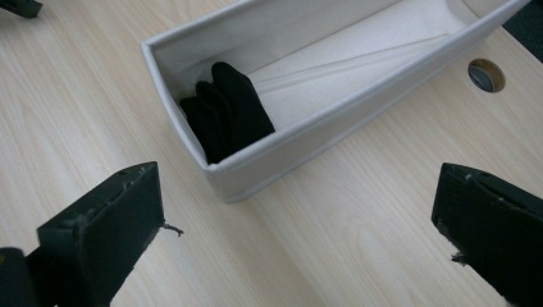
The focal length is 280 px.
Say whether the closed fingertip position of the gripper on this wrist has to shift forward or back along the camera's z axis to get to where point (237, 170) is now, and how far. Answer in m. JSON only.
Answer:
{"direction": "forward", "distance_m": 0.057}

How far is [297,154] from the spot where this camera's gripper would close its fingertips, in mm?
123

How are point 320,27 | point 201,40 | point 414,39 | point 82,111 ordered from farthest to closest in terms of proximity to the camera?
point 414,39, point 320,27, point 82,111, point 201,40

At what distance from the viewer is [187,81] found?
23.3 cm

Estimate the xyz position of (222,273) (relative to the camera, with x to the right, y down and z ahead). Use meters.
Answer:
(-0.041, 0.101, 0.234)

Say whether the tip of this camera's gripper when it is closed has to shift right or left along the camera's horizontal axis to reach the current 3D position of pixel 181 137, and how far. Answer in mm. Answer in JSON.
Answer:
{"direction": "left", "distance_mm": 59}

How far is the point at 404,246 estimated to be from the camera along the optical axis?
0.855 feet

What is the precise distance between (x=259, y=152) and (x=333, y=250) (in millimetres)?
139

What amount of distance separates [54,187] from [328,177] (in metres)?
0.245

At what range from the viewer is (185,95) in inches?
9.73

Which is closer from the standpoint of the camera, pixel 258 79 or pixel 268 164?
pixel 268 164

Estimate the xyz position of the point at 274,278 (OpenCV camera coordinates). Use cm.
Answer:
(0.3, 10.7, 23.8)

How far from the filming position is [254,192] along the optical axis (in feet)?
0.842

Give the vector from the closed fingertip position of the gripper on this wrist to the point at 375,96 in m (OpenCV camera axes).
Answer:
(0.068, -0.048, 0.091)

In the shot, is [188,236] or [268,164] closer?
[268,164]

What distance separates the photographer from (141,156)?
0.839 ft

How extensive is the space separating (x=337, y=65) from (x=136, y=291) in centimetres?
28.6

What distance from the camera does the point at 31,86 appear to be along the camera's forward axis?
0.863ft

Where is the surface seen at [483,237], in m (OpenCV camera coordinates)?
(0.055, 0.022, 0.072)

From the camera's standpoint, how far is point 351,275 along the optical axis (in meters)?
0.247

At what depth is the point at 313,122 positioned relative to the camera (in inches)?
6.91

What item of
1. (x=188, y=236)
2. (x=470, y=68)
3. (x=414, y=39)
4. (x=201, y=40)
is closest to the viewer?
(x=201, y=40)

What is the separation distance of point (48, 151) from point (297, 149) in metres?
0.222

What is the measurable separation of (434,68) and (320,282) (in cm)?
23.6

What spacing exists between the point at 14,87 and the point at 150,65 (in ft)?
0.627

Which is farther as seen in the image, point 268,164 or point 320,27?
point 320,27

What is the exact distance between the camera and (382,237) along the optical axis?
0.261 m
